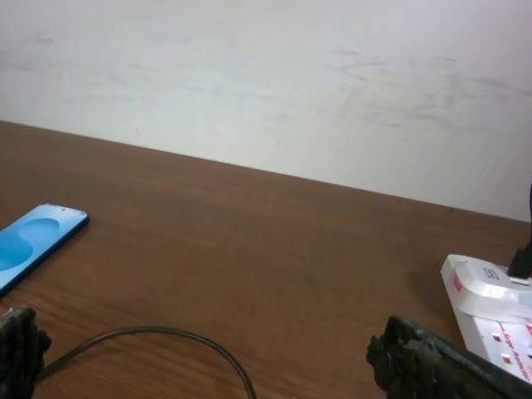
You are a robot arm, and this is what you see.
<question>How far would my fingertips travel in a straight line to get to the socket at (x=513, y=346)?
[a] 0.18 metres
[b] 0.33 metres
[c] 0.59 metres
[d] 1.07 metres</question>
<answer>b</answer>
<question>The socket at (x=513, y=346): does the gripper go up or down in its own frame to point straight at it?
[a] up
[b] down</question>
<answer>b</answer>
